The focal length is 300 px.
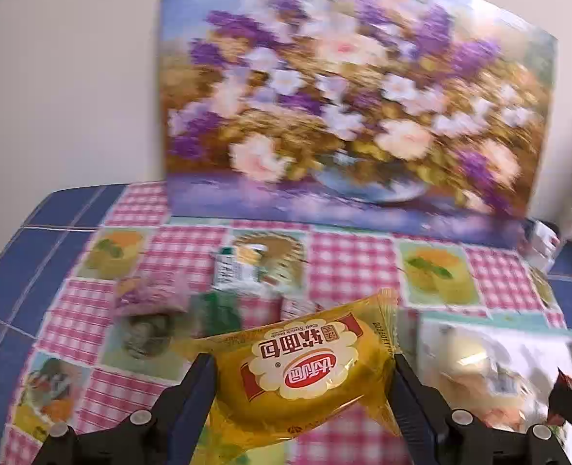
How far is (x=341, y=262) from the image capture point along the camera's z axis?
40.2 cm

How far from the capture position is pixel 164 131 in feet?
1.388

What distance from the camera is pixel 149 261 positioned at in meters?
0.411

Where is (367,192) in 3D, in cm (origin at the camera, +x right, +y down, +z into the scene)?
(11.9, -6.1, 42.5)

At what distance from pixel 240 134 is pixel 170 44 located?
0.189 metres

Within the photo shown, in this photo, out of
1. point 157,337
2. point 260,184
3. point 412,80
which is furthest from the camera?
point 260,184

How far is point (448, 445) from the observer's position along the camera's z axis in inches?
2.18

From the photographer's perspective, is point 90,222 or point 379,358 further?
point 90,222

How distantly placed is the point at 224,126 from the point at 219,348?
36.7 centimetres

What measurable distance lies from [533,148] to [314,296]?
16.60 inches

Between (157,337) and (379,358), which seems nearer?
(379,358)

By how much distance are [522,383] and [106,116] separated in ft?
2.672

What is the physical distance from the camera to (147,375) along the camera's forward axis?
28.0cm

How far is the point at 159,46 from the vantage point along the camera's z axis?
361 mm

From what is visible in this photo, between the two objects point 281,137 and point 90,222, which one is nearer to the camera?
point 281,137

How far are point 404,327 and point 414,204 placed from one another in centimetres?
19.3

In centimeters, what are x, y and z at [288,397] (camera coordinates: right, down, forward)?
(0.0, 5.9, 9.5)

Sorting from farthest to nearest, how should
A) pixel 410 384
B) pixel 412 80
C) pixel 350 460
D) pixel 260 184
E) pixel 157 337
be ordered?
pixel 260 184, pixel 412 80, pixel 157 337, pixel 350 460, pixel 410 384

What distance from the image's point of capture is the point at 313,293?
36.3 cm

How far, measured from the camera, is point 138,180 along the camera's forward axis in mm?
587

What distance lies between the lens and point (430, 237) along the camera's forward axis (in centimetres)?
43.9

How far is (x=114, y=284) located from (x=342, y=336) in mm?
386

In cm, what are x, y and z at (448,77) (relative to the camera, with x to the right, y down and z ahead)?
(21.8, -22.7, 33.1)
